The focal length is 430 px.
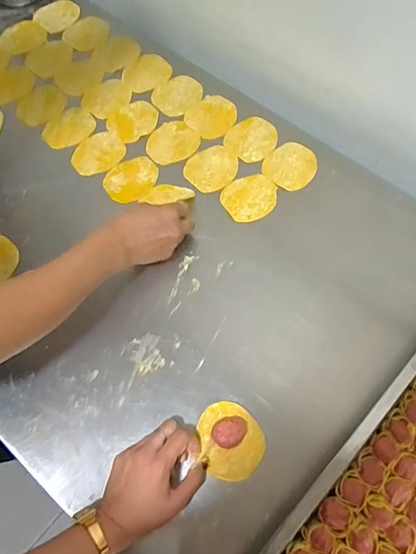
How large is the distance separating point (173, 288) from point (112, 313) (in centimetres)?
8.6

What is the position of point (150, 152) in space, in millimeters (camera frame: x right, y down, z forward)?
(-88, -192, 673)

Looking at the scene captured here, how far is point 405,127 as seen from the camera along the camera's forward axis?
61.7 centimetres

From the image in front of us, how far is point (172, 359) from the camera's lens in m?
0.532

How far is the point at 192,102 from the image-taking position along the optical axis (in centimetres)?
70.8

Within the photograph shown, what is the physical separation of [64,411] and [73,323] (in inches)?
4.28

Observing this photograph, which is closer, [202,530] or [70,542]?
[70,542]

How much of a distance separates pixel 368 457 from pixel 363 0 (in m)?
0.596

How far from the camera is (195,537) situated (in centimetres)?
44.9

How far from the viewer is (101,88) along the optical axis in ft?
2.379

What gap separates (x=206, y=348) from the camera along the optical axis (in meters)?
0.537

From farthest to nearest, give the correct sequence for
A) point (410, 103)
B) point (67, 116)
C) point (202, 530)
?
point (67, 116), point (410, 103), point (202, 530)

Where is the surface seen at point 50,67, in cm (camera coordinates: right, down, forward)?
(-26.8, -35.8, 74.9)

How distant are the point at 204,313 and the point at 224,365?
73mm

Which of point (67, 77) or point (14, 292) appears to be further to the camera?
point (67, 77)

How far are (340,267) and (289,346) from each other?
13.2cm

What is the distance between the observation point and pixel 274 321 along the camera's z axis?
0.553 m

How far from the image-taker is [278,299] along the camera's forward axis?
566 mm

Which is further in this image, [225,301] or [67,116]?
[67,116]

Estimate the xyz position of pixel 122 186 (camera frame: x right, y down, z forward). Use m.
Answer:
(-0.126, -0.133, 0.642)

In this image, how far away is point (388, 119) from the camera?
24.93 inches

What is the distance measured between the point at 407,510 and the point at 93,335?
40.2cm

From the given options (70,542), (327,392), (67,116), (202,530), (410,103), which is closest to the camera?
(70,542)
